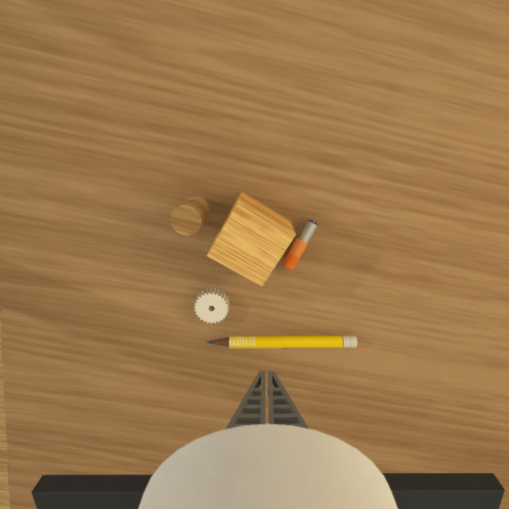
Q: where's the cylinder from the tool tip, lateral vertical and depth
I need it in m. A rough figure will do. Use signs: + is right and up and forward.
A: (-0.05, 0.05, 0.11)
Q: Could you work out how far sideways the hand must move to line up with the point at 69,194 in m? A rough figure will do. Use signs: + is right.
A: -0.16
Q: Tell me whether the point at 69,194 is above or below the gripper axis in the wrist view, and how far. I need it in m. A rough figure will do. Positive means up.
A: 0.06
